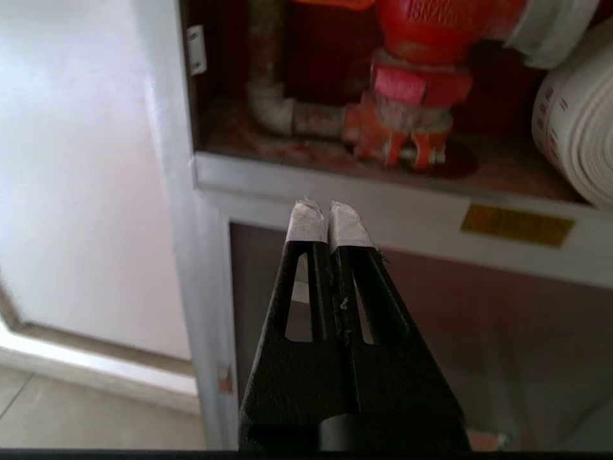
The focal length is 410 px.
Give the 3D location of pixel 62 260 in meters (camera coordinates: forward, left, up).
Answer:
(0.905, 0.541, -0.067)

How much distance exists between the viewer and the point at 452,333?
1.619 ft

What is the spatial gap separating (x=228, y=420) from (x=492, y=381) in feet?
1.516

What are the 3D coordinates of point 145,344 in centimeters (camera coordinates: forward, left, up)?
(106.8, 41.9, -29.6)

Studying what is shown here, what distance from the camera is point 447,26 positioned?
0.335 metres

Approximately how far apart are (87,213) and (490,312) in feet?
2.361

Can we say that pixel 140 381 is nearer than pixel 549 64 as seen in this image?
No

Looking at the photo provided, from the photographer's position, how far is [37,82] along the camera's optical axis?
0.632 meters

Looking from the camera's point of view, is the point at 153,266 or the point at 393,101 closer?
the point at 393,101

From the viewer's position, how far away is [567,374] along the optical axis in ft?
1.638

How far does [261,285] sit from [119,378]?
2.851 feet

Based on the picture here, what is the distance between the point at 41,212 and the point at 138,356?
462mm

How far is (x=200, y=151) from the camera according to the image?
401 mm

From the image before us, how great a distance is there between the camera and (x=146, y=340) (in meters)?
1.052

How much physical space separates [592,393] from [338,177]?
420 millimetres

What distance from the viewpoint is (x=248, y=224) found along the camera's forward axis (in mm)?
447

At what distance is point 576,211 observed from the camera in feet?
1.226

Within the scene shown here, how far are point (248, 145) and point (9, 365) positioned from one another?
1236 mm

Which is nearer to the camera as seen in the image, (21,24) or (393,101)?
(393,101)

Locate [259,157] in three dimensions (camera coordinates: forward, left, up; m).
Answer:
(0.408, 0.046, 0.071)

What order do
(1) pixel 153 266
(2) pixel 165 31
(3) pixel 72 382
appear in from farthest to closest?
(3) pixel 72 382, (1) pixel 153 266, (2) pixel 165 31

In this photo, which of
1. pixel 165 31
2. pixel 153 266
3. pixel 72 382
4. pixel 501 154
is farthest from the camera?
pixel 72 382

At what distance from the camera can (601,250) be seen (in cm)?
38.3
